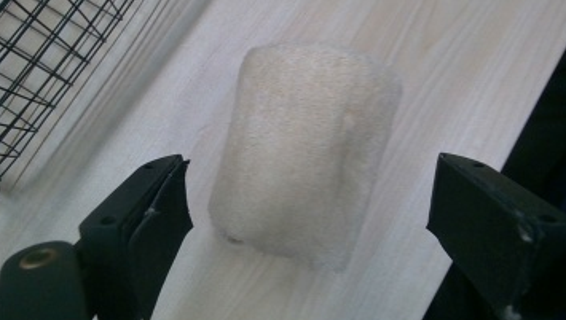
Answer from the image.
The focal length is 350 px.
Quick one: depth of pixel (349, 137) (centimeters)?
Approximately 12.0 centimeters.
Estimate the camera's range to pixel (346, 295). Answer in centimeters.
Approximately 17.6 centimeters.
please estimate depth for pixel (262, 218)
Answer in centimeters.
Approximately 11.6 centimeters.
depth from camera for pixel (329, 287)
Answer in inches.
Approximately 6.9 inches.
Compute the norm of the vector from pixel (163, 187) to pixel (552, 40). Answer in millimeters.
Approximately 234 millimeters.
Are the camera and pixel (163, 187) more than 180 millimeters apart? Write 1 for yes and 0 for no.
0
